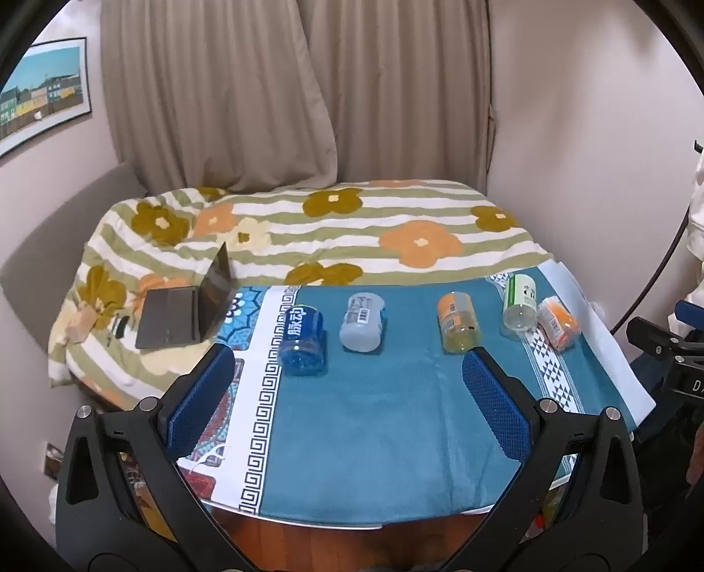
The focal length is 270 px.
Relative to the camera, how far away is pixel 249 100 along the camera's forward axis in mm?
1097

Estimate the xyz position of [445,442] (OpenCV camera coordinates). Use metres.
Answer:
(0.121, 0.217, 0.274)

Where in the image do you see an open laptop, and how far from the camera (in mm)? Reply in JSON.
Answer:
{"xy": [185, 308], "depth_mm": 749}

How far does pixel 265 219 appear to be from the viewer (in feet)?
3.665

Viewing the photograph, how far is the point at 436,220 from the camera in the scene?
1.027 metres

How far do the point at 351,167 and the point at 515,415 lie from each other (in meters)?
1.504

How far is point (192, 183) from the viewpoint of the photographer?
1352 mm

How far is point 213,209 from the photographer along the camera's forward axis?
1.223 meters

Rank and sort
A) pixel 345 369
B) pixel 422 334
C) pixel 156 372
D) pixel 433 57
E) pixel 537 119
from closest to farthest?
pixel 345 369 → pixel 422 334 → pixel 156 372 → pixel 537 119 → pixel 433 57

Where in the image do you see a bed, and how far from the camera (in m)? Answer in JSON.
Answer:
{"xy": [352, 229], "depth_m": 1.010}

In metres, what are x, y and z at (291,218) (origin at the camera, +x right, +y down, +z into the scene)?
(-0.239, -0.216, 1.102)

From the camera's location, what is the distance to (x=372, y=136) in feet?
4.398

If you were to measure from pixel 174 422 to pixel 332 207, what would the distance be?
111.3 centimetres

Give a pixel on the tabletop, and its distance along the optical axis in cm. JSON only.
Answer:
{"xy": [396, 440], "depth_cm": 28.5}

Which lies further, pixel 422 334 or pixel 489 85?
pixel 489 85

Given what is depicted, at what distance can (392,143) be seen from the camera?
1.356m

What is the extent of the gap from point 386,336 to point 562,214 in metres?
0.963

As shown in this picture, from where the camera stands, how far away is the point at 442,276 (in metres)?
0.786

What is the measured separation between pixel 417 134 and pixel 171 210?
54.16 inches

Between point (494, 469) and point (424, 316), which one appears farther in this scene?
point (424, 316)
